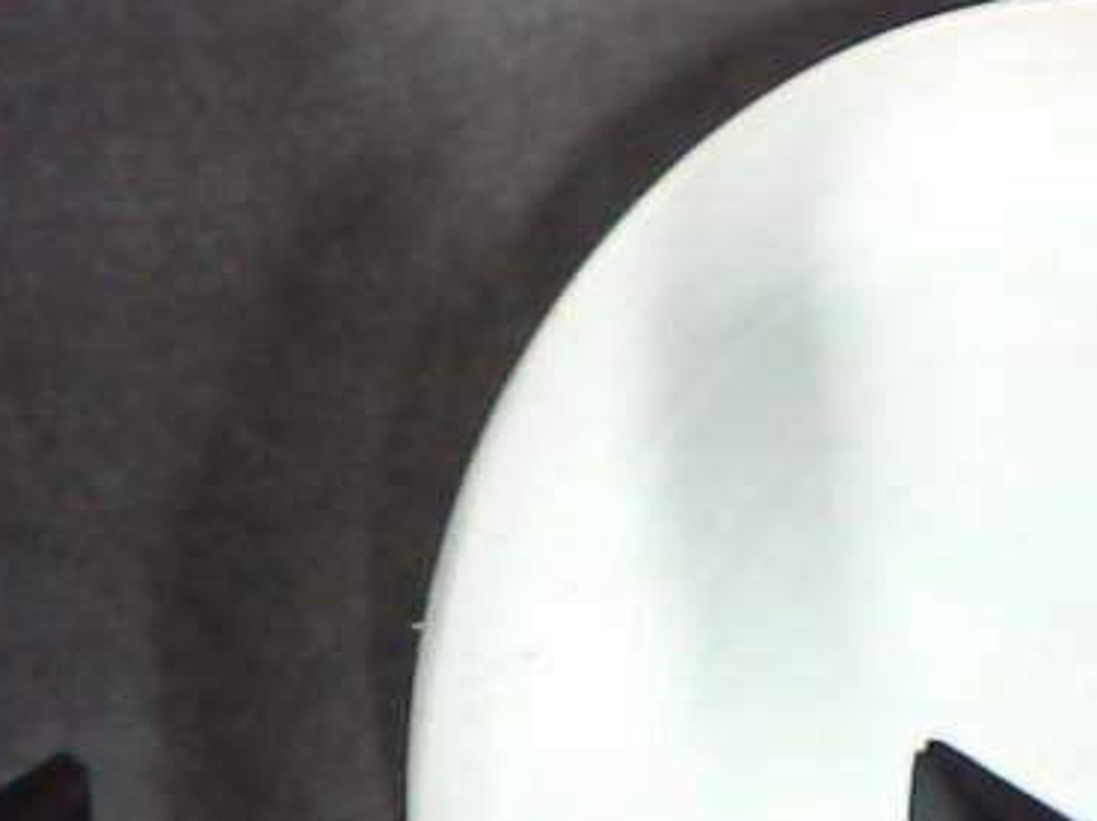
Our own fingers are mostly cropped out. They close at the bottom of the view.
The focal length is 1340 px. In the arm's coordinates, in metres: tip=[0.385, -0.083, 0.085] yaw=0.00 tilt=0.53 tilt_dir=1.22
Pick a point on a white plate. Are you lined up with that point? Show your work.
White plate: at (979, 410)
Going straight down, the gripper lands at: (454, 756)
Offset right in the image ≈ 0.081 m
Offset up in the image ≈ 0.047 m
Image right, in the arm's axes = (cos(yaw), sin(yaw)) = (cos(0.00), sin(0.00)) = (1.000, 0.000)
Image up, in the arm's axes = (-sin(yaw), cos(yaw)) = (0.000, 1.000)
Move = offset right × image right + offset up × image up = 0.081 × (1.000, 0.000) + 0.047 × (0.000, 1.000) = (0.081, 0.047) m
New position = tip + move = (0.385, -0.083) + (0.081, 0.047) = (0.466, -0.036) m
Length of the move = √(0.081² + 0.047²) = 0.094 m
Lined up (within 0.02 m)? 0.094 ≥ 0.02, so no
